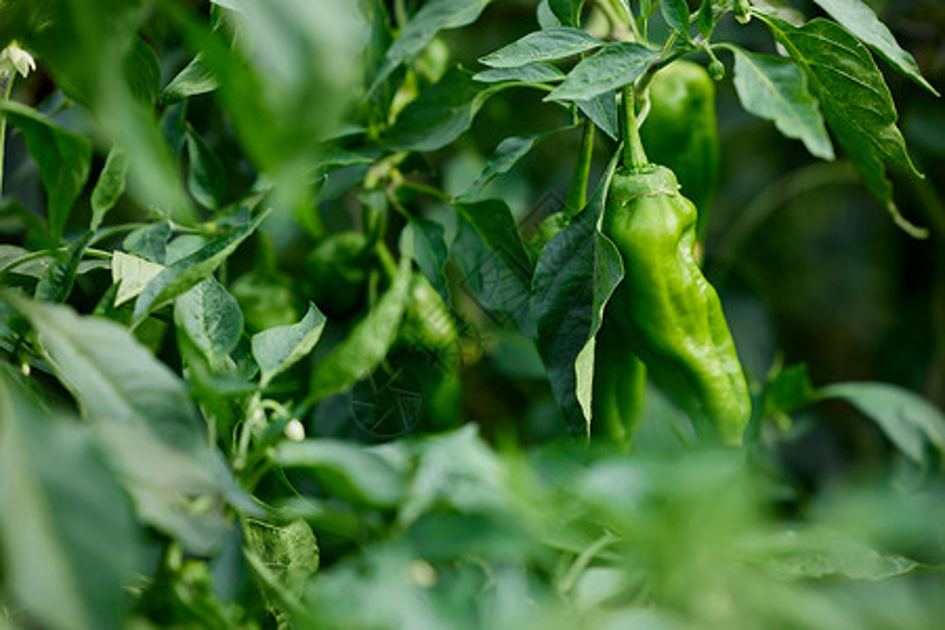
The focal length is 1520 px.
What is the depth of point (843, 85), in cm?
52.3
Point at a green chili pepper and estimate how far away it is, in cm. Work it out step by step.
Position in the image: (666, 305)
Opposite edges: (628, 91), (700, 435)
Size in the image = sqrt((700 - 628)**2 + (435 - 91)**2) = 351 px
Physical size ~ 12.9 cm
Depth = focal length * physical size / size in the image = 1520 * 12.9 / 351 = 55.9 cm
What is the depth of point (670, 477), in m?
0.395
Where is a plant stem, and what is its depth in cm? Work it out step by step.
Position in the image: (580, 173)
Opposite edges: (570, 217), (591, 120)
Size in the image = sqrt((591 - 570)**2 + (217 - 120)**2) = 99 px
Physical size ~ 3.6 cm
Depth = focal length * physical size / size in the image = 1520 * 3.6 / 99 = 55.3 cm
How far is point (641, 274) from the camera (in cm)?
54.3
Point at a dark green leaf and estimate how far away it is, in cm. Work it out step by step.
Position in the image: (574, 305)
Opposite edges: (572, 431), (612, 160)
Size in the image = sqrt((612 - 572)**2 + (431 - 160)**2) = 274 px
Physical size ~ 9.4 cm
Depth = focal length * physical size / size in the image = 1520 * 9.4 / 274 = 52.1 cm
